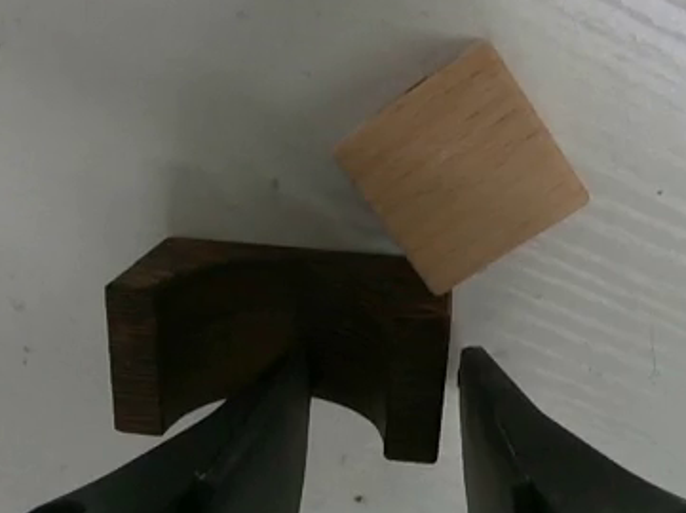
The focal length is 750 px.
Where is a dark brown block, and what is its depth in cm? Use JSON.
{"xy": [274, 339], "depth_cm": 14.4}
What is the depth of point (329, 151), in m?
0.145
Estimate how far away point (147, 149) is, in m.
0.147
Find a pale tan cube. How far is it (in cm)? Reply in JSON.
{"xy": [462, 192], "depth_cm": 11.7}
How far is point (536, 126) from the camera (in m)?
0.114
